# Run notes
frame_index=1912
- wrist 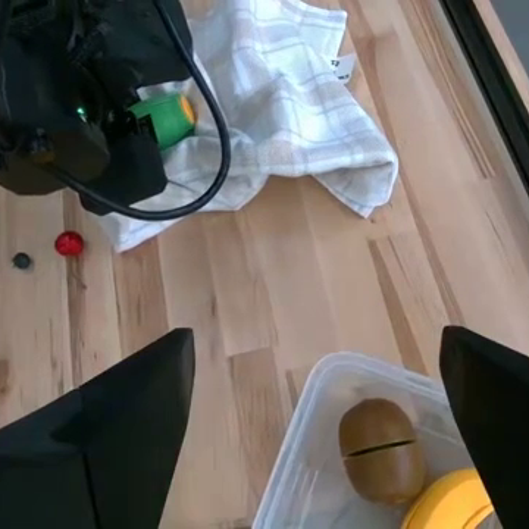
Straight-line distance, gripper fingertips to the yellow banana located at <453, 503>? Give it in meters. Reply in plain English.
Estimated at 0.255 m.
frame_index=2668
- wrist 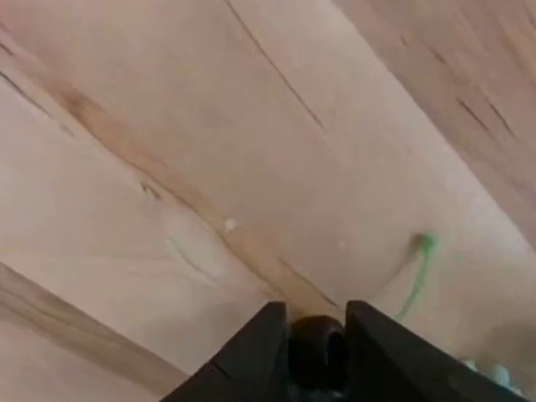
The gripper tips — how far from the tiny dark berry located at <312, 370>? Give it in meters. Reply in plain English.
My estimate: 0.012 m.
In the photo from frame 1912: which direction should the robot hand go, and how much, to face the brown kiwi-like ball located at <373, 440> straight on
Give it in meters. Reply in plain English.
0.051 m right and 0.156 m down.
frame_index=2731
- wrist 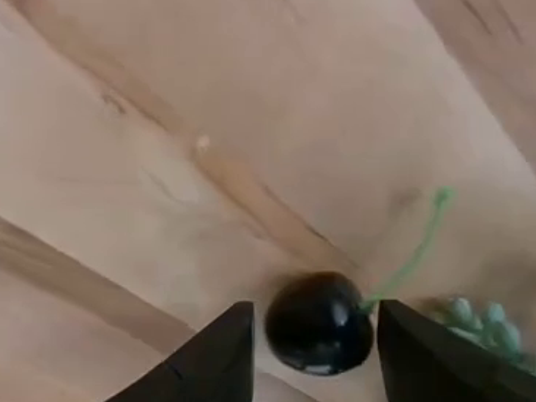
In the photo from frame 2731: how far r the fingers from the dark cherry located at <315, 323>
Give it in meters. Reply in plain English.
0.003 m away.
